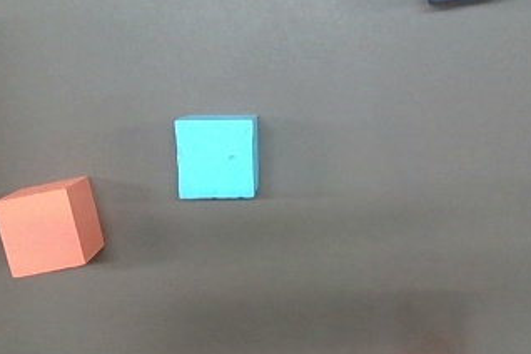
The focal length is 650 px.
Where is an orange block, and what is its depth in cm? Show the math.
Pixel: (49, 222)
Edges: (1, 238), (97, 217)
Span in pixels = √((97 - 1)² + (238 - 217)²) = 98 px
Physical span ≈ 7.7 cm
Depth = focal length × physical span / span in pixels = 650 × 7.7 / 98 = 51.1 cm
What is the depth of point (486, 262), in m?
0.57
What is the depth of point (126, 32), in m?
0.53
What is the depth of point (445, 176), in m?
0.55
